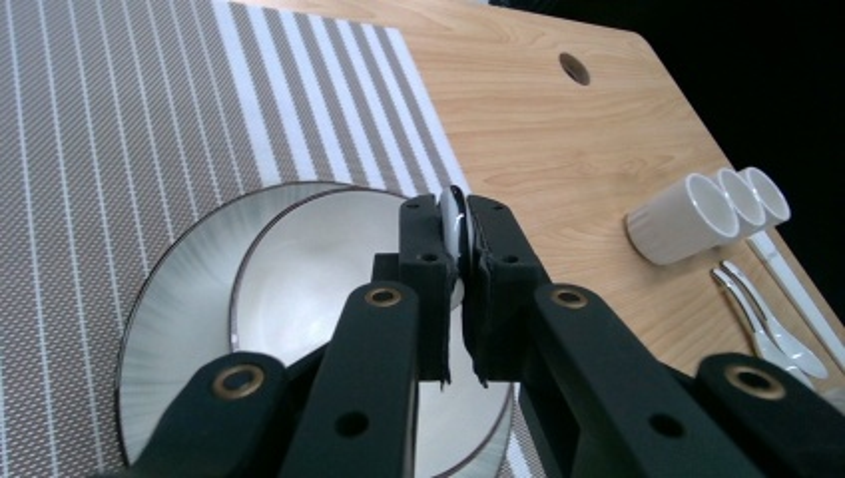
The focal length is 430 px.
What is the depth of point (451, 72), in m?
0.380
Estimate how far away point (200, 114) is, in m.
0.245
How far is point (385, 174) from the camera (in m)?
0.292
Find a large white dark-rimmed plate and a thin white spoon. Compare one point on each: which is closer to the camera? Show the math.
Large white dark-rimmed plate: pixel (178, 329), depth: about 18.1 cm
Thin white spoon: pixel (796, 351), depth: about 42.9 cm
Depths: 18.1 < 42.9
Closer to the camera: large white dark-rimmed plate
